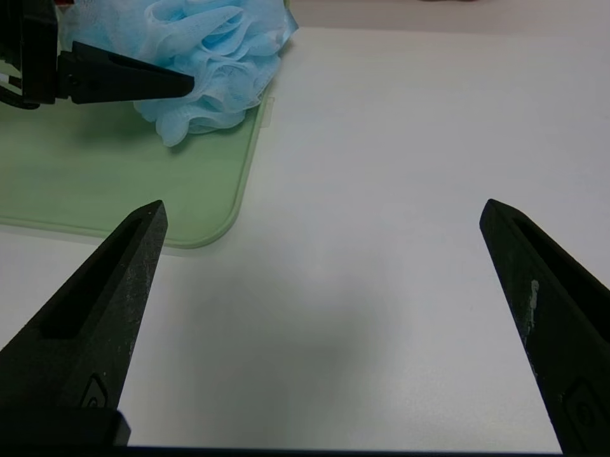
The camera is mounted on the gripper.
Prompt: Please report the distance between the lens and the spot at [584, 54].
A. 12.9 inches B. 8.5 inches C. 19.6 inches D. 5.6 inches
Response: A.

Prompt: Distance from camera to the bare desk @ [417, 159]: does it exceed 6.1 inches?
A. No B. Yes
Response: B.

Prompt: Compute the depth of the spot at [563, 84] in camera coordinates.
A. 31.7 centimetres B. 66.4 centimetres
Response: A.

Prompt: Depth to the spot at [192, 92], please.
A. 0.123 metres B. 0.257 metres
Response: B.

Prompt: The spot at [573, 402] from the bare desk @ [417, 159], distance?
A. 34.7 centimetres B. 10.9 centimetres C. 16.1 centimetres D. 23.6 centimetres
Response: D.

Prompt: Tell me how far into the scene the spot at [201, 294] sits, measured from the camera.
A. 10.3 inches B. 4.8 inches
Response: A.

